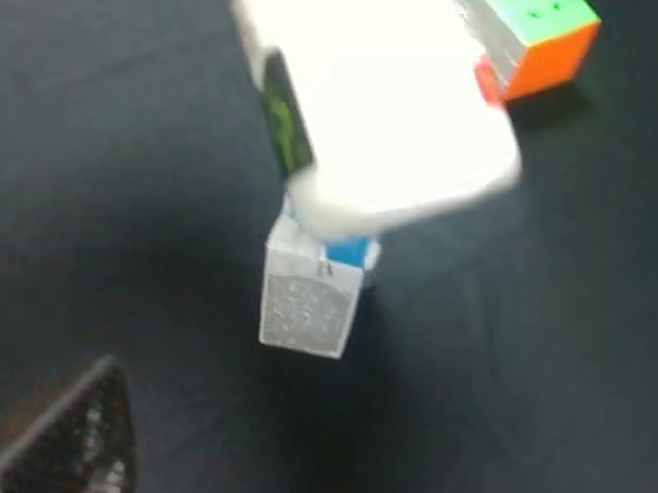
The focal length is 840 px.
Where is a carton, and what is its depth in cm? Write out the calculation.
Pixel: (313, 300)
Opposite edges: (265, 267), (357, 304)
Size in the image = √((357 − 265)² + (304 − 267)²) = 99 px
Physical size ≈ 4.2 cm
Distance from the camera = focal length × physical size / size in the image = 840 × 4.2 / 99 = 35.6 cm
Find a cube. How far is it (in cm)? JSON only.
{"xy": [536, 29], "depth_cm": 47.8}
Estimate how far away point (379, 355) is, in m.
0.417
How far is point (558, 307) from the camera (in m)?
0.449
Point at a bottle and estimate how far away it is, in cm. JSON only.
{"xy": [353, 46], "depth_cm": 18.0}
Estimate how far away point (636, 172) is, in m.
0.504
